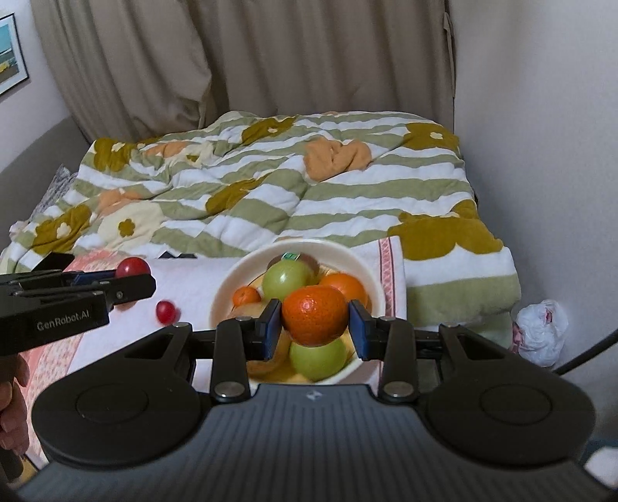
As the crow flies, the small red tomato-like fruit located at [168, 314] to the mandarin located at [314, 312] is 292 millimetres.
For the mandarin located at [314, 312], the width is 30 millimetres.
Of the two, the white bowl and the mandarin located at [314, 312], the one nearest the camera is the mandarin.
